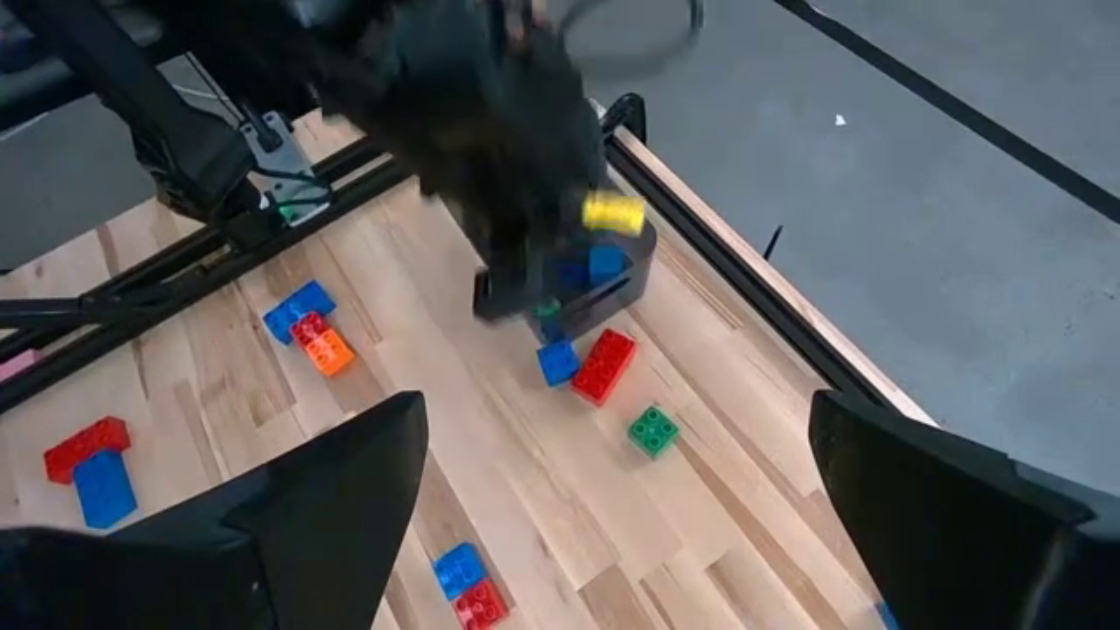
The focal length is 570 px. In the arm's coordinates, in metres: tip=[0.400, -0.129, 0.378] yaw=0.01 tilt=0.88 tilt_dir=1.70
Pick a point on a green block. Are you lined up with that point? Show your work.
Green block: pixel (655, 431)
Where the gripper would land if it went straight down: (652, 580)
Offset right in the image ≈ 0.009 m
Offset up in the image ≈ 0.112 m
Image right, in the arm's axes = (cos(yaw), sin(yaw)) = (cos(0.01), sin(0.01)) = (1.000, 0.010)
Image up, in the arm's axes = (-sin(yaw), cos(yaw)) = (-0.010, 1.000)
Move = offset right × image right + offset up × image up = 0.009 × (1.000, 0.010) + 0.112 × (-0.010, 1.000) = (0.008, 0.112) m
New position = tip + move = (0.400, -0.129) + (0.008, 0.112) = (0.408, -0.017) m
Length of the move = √(0.008² + 0.112²) = 0.112 m
Lined up (within 0.02 m)? 0.112 ≥ 0.02, so no
